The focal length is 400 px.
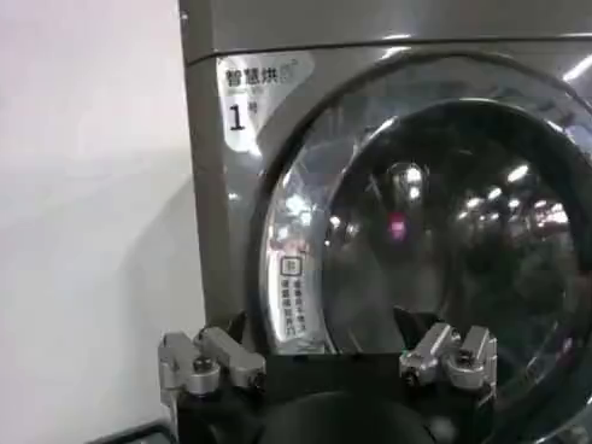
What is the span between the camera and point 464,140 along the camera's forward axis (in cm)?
50.7

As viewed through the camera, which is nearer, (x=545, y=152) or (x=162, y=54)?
(x=545, y=152)

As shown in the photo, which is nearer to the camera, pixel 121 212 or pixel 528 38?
pixel 528 38

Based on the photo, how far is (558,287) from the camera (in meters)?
0.52

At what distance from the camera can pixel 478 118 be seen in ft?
1.63

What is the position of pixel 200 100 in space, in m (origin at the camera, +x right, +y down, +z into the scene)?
(-0.111, -0.142, 0.467)

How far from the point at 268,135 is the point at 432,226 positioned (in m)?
0.24

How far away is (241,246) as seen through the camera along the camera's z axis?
46.3 cm

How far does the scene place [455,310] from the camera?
0.52 metres

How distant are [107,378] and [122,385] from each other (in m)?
0.04

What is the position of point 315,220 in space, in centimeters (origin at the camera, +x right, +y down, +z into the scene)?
(2.2, -0.2, 45.8)

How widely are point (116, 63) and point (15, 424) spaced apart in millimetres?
943

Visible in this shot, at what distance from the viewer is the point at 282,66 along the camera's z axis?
1.536 ft

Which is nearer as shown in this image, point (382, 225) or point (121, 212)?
point (382, 225)

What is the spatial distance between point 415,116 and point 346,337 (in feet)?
0.92

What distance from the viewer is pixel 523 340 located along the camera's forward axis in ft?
1.70

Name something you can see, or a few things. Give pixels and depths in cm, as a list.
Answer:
- door (462, 241): 52.5 cm

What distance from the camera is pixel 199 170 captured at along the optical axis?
1.556 ft
